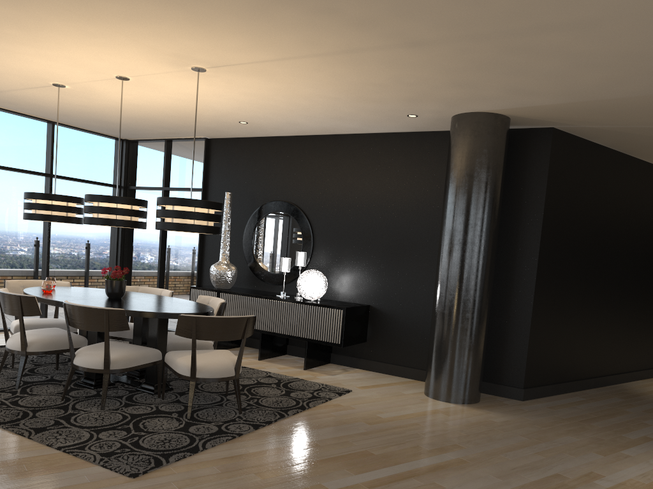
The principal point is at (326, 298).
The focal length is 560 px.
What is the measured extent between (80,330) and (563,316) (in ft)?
16.1

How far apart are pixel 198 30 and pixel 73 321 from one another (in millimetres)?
2308

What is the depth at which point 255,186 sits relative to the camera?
7289 mm

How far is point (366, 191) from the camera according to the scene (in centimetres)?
650

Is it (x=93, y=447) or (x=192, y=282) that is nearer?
(x=93, y=447)

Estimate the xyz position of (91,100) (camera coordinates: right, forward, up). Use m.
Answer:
(-2.50, 6.00, 2.11)

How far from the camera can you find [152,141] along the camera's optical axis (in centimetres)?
815

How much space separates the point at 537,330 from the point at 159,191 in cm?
548

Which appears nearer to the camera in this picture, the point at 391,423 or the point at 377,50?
the point at 377,50

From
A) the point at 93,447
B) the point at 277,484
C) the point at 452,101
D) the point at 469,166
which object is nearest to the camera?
the point at 277,484

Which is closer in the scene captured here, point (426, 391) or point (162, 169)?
point (426, 391)

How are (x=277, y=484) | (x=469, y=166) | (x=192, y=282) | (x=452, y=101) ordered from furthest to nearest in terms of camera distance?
(x=192, y=282) > (x=469, y=166) > (x=452, y=101) > (x=277, y=484)

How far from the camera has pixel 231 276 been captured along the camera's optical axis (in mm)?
7016

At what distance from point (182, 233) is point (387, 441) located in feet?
16.2

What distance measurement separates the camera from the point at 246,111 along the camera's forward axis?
591cm

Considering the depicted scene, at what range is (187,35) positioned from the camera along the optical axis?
3.82 metres

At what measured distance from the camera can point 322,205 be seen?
268 inches

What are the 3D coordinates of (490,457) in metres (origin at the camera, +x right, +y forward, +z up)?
(1.16, 3.99, -1.13)

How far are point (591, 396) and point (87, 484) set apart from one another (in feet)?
17.1

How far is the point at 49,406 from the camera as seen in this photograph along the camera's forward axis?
4.26 m

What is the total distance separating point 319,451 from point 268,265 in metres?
3.75

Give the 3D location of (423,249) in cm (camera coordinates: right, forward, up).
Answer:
(106, 619, 54)

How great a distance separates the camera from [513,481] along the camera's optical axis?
3.58 metres
